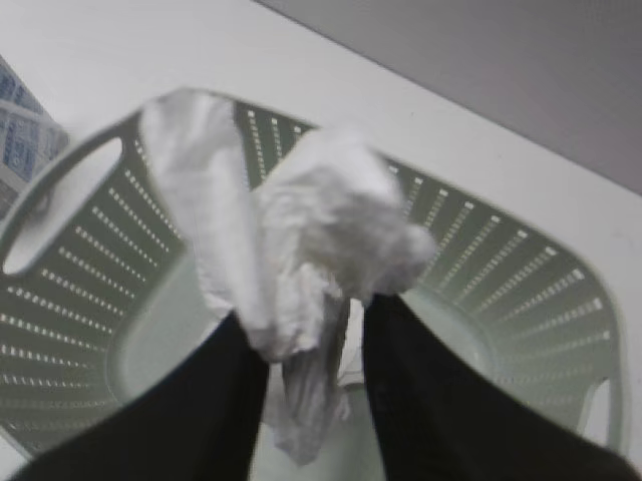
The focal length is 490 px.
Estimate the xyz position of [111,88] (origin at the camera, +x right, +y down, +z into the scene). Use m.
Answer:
(-0.136, -0.086, 0.320)

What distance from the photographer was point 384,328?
96 mm

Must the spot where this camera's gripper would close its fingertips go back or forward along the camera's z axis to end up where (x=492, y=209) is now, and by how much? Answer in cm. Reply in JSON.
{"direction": "forward", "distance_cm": 6.2}

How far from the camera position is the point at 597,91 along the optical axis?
0.804ft

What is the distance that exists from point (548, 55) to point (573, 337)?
140mm

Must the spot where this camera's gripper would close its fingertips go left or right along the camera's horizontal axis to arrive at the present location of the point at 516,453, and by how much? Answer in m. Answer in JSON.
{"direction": "right", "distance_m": 0.024}

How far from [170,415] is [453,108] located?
0.28 meters

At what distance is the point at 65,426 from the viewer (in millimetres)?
189

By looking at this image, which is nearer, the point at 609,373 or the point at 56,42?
the point at 609,373

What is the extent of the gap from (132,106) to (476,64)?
21.0 cm

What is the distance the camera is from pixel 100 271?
0.22 metres

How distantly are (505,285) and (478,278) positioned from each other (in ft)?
0.04

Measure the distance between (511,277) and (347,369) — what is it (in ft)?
0.29

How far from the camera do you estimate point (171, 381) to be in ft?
0.26

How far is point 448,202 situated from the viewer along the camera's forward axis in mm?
193

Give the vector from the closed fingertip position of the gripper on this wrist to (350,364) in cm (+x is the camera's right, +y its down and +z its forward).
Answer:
(1.5, 4.4, 11.9)

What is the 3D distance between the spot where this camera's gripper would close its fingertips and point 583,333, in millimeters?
111

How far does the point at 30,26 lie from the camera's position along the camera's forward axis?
342 millimetres

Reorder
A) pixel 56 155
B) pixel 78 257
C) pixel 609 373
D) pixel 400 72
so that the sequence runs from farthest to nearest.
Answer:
pixel 400 72 → pixel 56 155 → pixel 78 257 → pixel 609 373

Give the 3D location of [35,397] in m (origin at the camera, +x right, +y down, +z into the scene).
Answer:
(-0.108, 0.066, 0.187)

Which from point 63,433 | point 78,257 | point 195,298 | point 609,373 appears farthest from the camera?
point 195,298

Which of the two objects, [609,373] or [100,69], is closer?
[609,373]

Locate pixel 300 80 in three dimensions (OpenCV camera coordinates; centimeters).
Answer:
(-1.5, -9.2, 32.0)

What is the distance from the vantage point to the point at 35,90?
319mm

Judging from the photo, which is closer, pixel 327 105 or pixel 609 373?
pixel 609 373

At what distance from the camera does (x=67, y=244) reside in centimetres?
20.2

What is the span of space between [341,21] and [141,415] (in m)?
0.29
